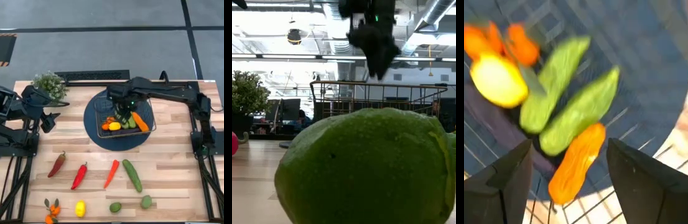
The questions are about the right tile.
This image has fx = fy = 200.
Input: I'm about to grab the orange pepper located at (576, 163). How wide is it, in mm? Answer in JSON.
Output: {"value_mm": 34}
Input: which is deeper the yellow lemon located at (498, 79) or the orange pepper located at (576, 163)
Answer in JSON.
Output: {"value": "orange pepper"}
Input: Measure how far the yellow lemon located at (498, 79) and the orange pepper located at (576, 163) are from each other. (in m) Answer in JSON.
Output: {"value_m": 0.135}
